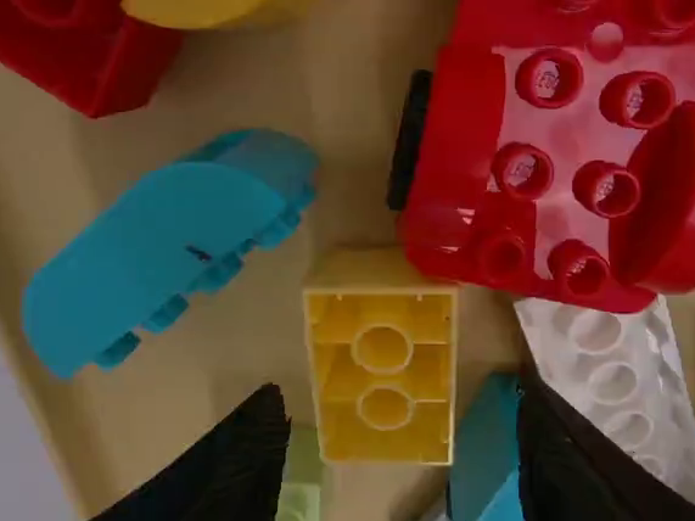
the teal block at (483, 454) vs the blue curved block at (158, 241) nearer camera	The blue curved block.
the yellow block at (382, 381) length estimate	0.05 m.
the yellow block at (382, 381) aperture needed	0.03 m.
